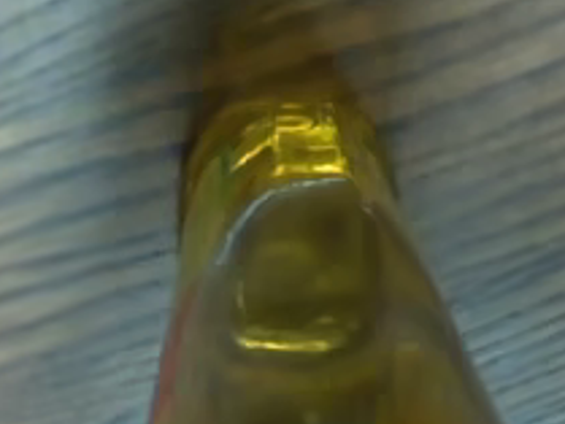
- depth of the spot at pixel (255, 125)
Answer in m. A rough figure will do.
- 0.18 meters.
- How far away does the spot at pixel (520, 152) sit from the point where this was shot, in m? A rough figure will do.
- 0.19 meters.
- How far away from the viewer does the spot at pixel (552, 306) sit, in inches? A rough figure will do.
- 8 inches.
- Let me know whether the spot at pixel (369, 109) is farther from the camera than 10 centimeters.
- Yes.
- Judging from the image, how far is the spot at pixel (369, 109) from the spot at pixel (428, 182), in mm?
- 21 millimeters.
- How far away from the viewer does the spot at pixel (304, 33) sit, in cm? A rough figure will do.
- 18 centimeters.
